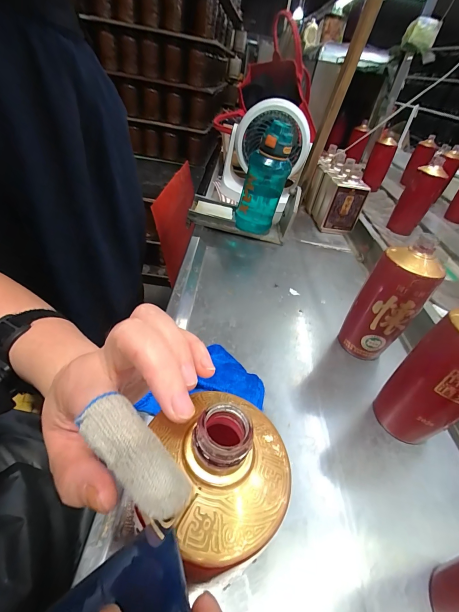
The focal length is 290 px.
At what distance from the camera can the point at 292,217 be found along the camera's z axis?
0.673 meters

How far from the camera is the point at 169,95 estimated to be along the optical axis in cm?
135.0

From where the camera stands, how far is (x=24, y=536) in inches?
9.93

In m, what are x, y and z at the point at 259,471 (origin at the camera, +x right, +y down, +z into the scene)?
(0.014, 0.078, 0.135)

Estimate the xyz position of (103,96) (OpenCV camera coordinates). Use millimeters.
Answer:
(-182, -302, 414)

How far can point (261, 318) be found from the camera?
513mm

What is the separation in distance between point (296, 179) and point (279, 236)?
30.1 centimetres

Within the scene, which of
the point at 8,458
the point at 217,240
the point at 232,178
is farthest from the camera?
the point at 232,178

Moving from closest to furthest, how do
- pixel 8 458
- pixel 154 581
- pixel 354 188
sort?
pixel 154 581 < pixel 8 458 < pixel 354 188

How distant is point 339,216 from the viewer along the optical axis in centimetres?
79.6

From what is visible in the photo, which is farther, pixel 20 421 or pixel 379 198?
pixel 379 198

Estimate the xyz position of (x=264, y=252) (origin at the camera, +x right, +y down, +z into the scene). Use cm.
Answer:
(8.4, -13.0, 69.6)

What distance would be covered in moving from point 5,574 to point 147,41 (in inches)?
65.44

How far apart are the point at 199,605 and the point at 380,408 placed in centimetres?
35.5

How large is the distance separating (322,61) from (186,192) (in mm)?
826

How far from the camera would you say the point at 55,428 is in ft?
0.550

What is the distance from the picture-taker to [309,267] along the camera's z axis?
2.250ft

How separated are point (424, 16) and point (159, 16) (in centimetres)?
108.9

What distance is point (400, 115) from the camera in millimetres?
1861

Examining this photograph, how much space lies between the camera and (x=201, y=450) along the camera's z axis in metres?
0.126

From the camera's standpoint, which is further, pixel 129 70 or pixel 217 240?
pixel 129 70

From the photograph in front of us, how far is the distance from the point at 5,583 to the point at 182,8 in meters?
1.555
